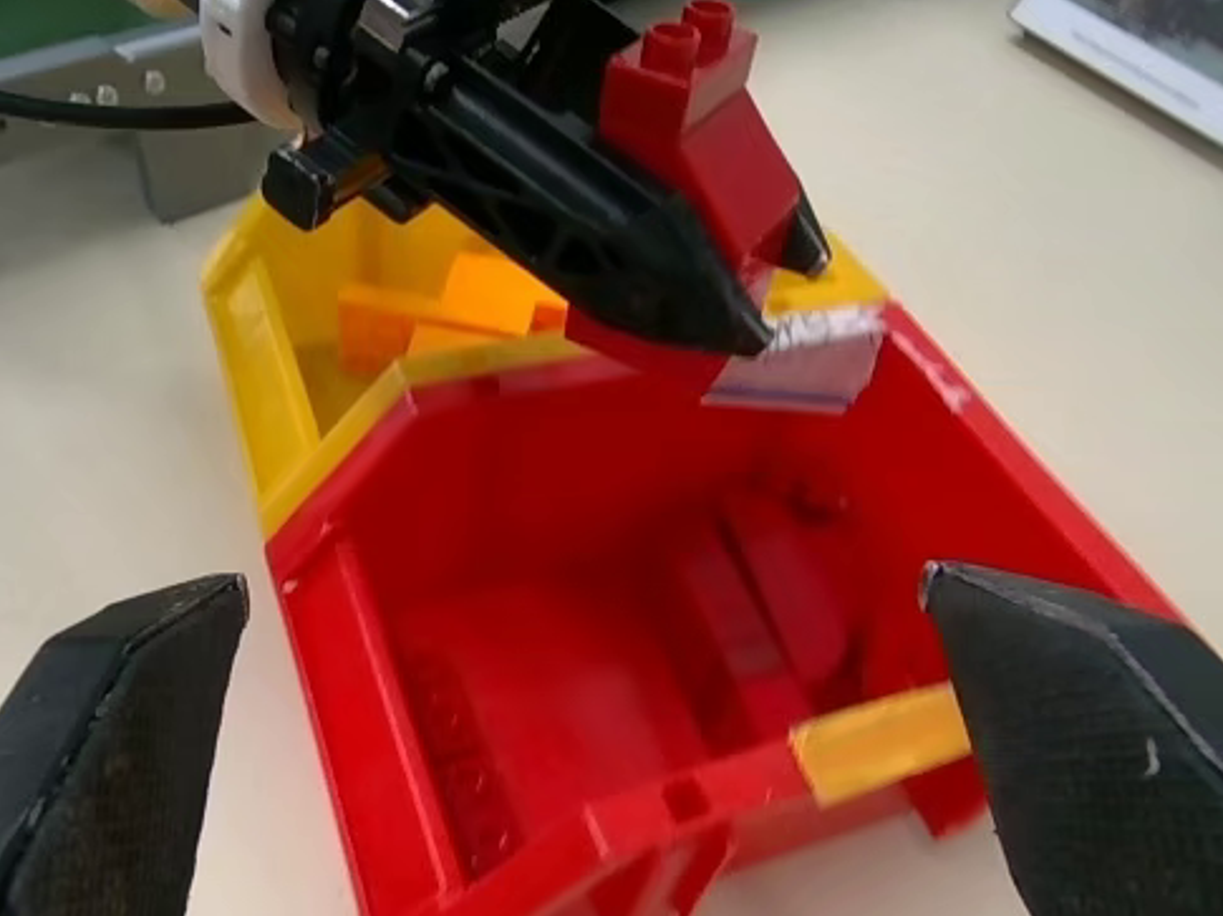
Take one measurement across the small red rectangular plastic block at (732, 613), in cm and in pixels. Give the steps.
Real size ≈ 18.1 cm
Opposite edges: (315, 724), (1090, 520)
Size in pixels = √((1090 − 315)² + (724 − 520)²) = 801 px
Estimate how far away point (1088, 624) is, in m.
0.08
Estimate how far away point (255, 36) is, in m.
0.18
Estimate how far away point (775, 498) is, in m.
0.27
